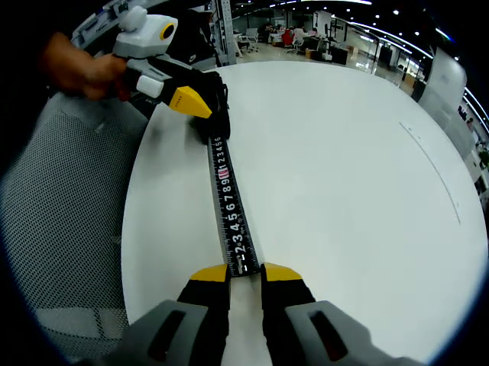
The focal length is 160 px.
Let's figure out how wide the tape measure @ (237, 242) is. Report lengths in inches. 0.9 in
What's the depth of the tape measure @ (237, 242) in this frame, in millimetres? 125 mm
